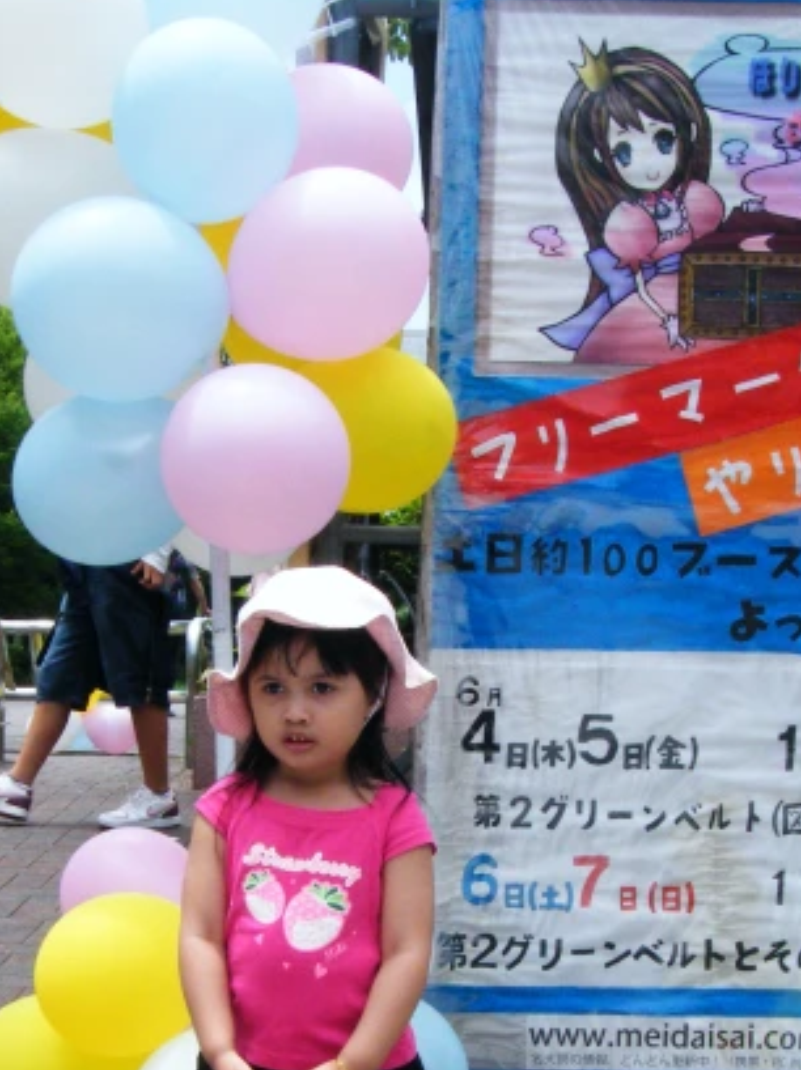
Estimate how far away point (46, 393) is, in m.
4.098
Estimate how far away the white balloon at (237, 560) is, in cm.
400.0
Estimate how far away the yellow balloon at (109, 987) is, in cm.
364.1
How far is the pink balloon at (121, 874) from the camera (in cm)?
392.2
